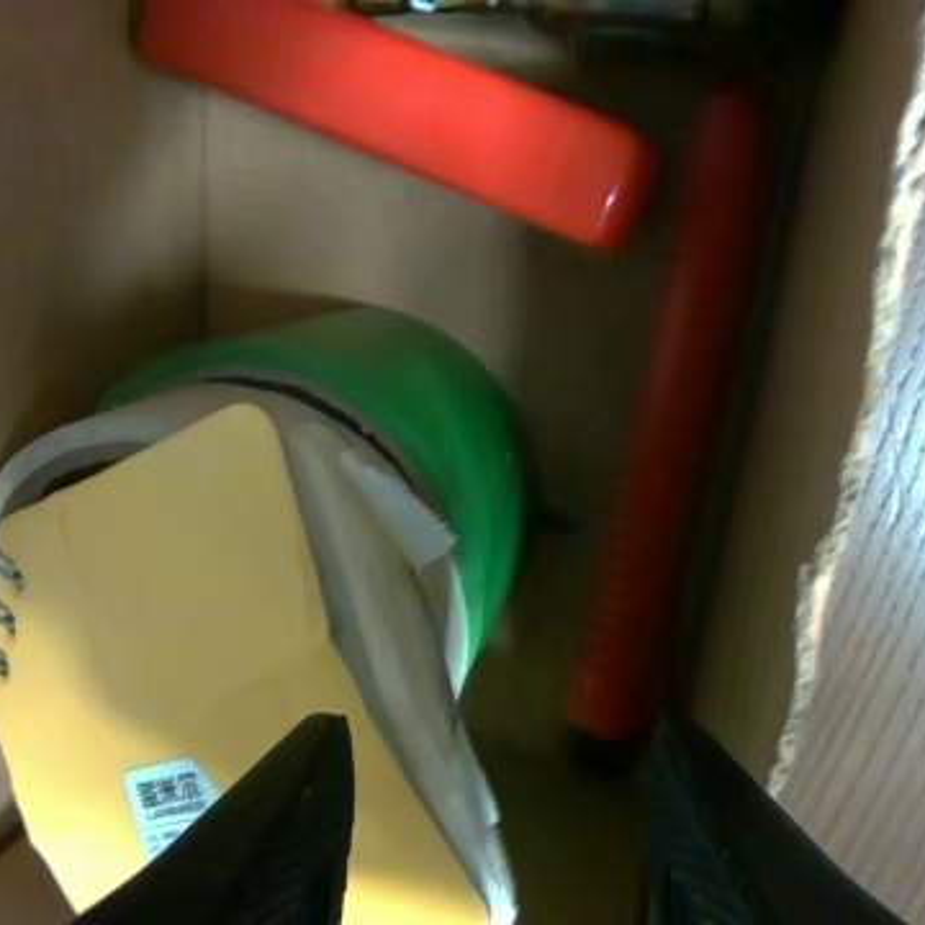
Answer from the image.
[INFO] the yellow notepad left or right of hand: Left
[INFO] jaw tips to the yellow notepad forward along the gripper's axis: 26 mm
